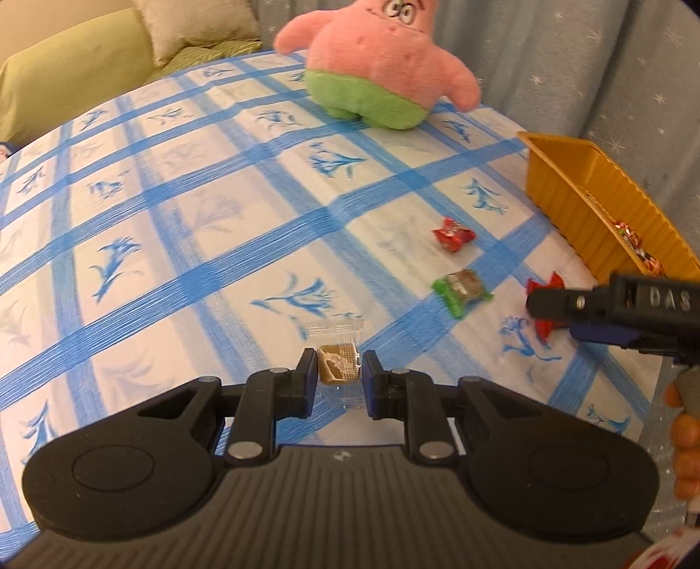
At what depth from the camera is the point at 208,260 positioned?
23.2 centimetres

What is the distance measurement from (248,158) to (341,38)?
0.539 ft

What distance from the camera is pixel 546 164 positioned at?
269 millimetres

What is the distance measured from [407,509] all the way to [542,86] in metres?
0.580

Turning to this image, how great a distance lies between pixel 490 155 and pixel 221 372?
1.284ft

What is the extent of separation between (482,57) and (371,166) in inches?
19.56

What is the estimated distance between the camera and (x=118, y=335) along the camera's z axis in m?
0.186

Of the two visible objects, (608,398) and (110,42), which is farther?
(110,42)

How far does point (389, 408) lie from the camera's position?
96 mm

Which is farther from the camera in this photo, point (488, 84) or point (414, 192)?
point (488, 84)

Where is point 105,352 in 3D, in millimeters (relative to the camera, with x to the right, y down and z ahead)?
(-162, 52, 176)

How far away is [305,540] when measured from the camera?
38 mm

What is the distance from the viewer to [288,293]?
22.2 cm

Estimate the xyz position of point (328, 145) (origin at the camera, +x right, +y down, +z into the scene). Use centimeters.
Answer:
(-1.3, -14.2, 33.0)

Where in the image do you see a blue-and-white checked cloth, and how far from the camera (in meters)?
[210, 219], 0.256 meters

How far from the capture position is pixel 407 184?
11.97 inches

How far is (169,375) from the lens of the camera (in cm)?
17.6

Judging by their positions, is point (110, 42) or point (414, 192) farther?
point (110, 42)

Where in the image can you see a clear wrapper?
[337,368]
